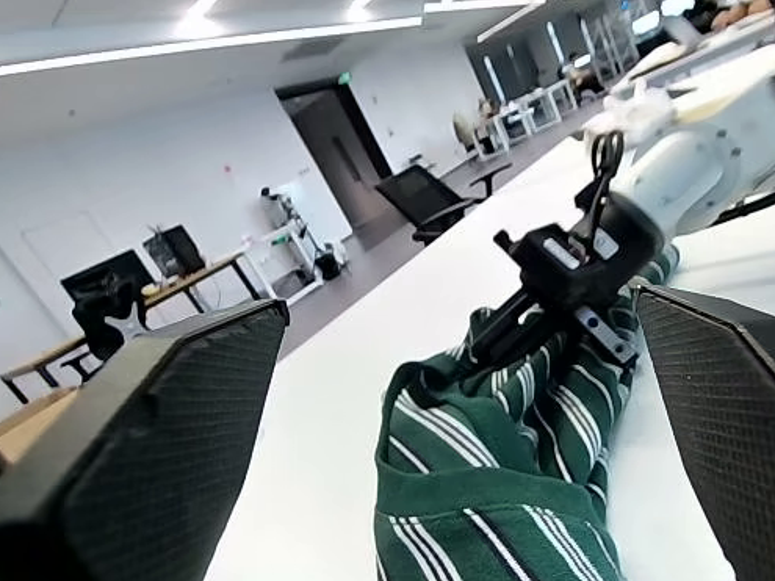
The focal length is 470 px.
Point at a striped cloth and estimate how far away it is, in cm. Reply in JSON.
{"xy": [489, 522], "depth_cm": 20.2}
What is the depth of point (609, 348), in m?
0.29
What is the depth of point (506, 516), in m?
0.20
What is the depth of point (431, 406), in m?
0.29
